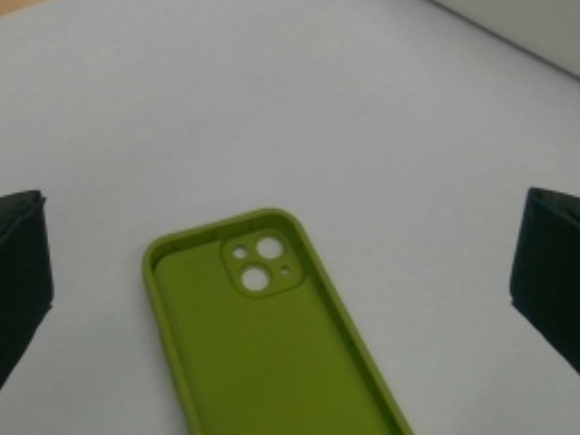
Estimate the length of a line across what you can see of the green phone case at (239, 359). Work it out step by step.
Real span ≈ 7.6 cm
Opposite edges: (174, 381), (351, 322)
Span in pixels = √((351 - 174)² + (381 - 322)²) = 187 px
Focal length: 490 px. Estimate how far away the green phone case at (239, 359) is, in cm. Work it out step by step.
Distance from the camera = focal length · real span / span in pixels = 490 · 7.6 / 187 = 19.9 cm
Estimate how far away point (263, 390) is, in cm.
19.4
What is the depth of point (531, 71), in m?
0.337
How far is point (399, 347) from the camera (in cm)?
20.9
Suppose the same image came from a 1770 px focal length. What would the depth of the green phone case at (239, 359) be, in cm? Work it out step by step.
Distance from the camera = focal length · real span / span in pixels = 1770 · 7.6 / 187 = 71.9 cm
